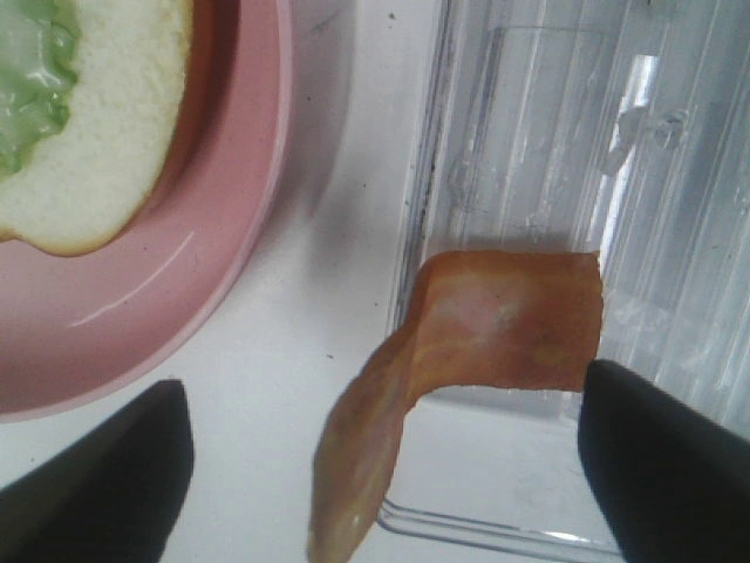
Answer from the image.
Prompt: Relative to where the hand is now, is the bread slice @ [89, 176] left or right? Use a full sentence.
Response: The side of the gripper that the bread slice @ [89, 176] is on is the left.

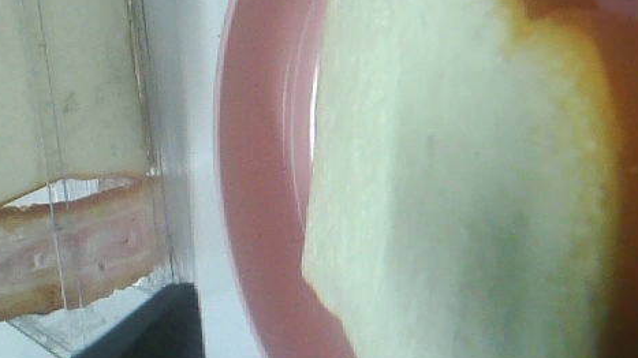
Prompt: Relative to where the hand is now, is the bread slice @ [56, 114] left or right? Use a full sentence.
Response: The side of the gripper that the bread slice @ [56, 114] is on is the left.

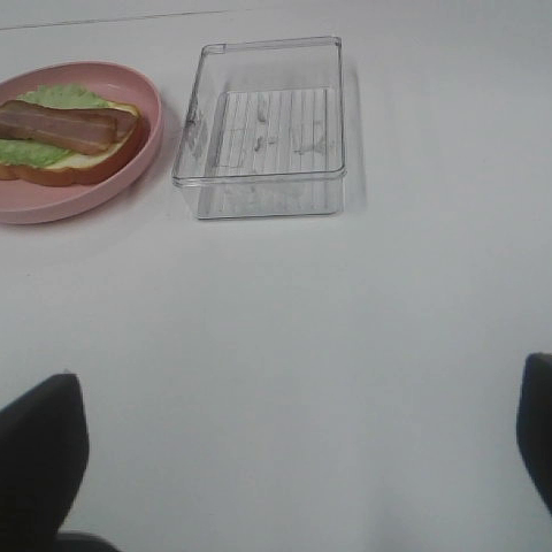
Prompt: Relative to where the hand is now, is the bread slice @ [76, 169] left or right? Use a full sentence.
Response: The side of the gripper that the bread slice @ [76, 169] is on is the left.

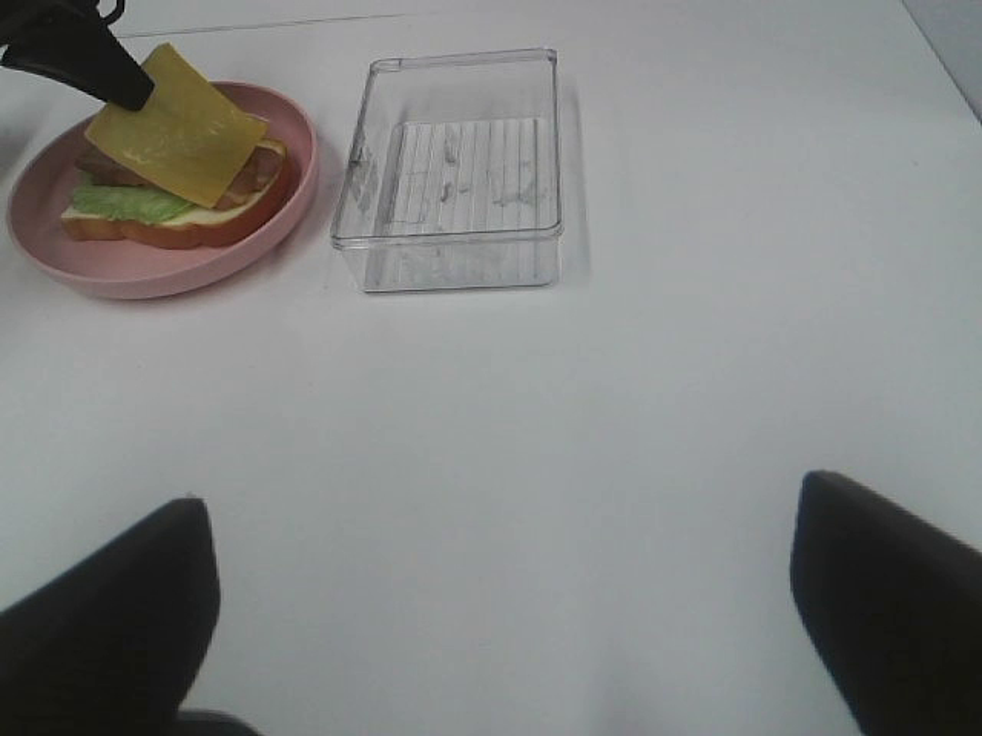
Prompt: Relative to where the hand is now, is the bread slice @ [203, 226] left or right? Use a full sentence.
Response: The side of the gripper that the bread slice @ [203, 226] is on is the left.

